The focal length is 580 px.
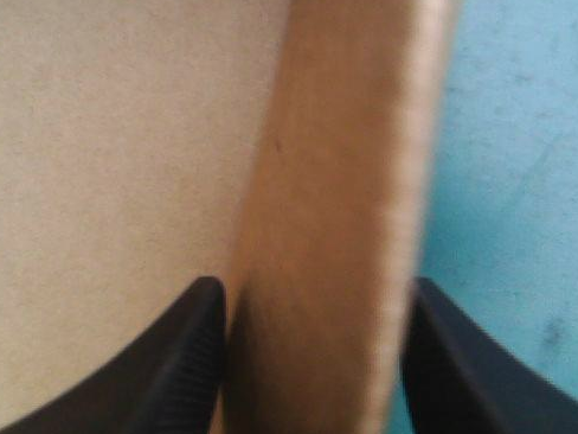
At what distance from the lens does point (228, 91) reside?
178mm

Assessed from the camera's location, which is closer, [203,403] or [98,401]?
[98,401]

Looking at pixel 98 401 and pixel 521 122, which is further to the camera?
pixel 521 122

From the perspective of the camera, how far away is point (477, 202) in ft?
0.574

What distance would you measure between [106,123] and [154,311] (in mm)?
62

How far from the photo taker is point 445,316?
0.102 m

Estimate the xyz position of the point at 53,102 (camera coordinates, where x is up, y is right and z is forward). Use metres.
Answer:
(0.036, -0.075, 0.187)

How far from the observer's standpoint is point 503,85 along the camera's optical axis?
0.168 m

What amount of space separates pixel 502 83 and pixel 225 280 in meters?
0.103

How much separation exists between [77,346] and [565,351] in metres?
0.154

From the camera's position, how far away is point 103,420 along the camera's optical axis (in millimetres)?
74

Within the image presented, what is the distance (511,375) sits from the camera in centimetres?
8.5

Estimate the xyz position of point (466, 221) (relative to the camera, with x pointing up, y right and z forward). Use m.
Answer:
(-0.001, 0.054, 0.177)

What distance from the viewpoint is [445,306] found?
0.106 meters

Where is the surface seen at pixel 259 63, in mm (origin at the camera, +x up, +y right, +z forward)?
(47, -9, 176)

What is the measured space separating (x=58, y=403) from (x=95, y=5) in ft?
0.454

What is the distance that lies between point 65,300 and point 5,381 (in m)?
0.035

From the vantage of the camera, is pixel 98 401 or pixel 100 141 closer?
pixel 98 401

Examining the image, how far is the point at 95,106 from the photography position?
0.185 metres

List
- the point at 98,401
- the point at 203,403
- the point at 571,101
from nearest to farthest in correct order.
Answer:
the point at 98,401 < the point at 203,403 < the point at 571,101

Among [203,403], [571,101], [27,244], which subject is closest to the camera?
[203,403]

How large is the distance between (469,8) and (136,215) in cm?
12.0

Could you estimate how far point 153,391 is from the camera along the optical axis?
0.080 metres
